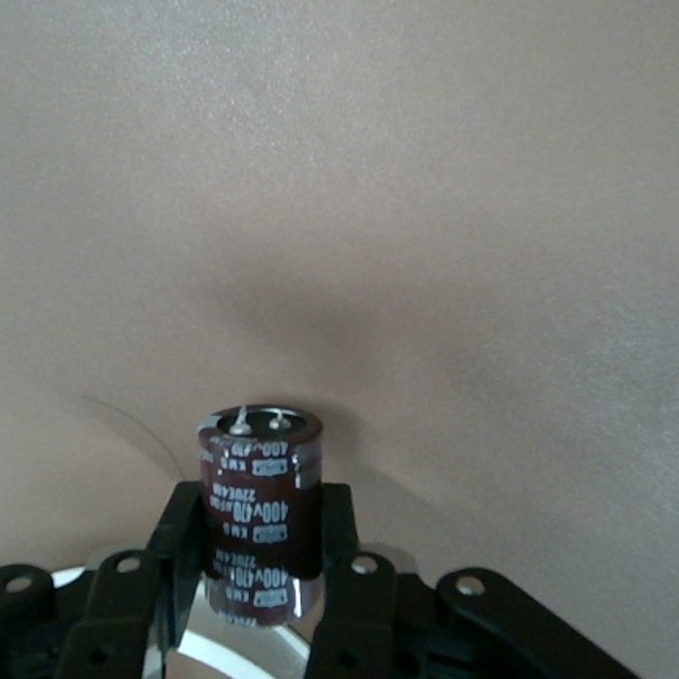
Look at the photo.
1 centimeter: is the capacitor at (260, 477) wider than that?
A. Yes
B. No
A
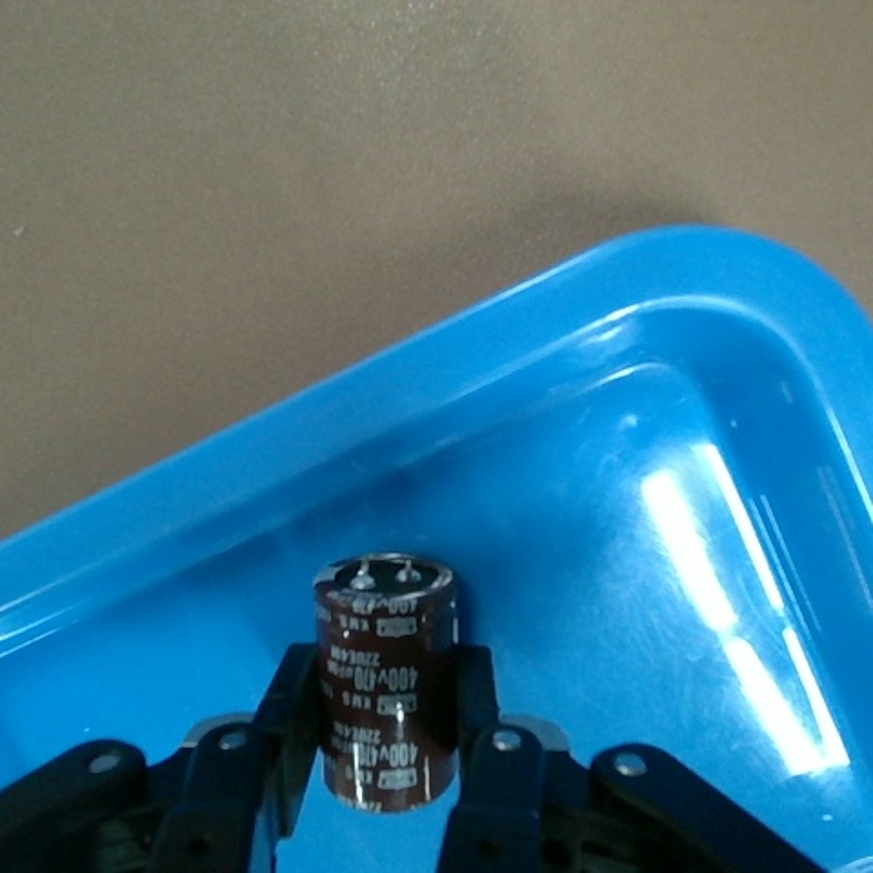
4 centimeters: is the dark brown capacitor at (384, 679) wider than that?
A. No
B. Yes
A
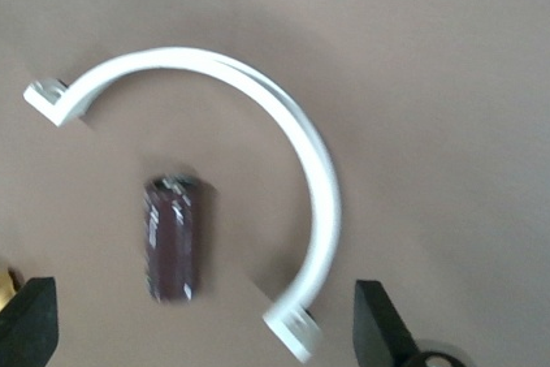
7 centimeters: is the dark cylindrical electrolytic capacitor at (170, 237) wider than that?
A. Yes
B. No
B
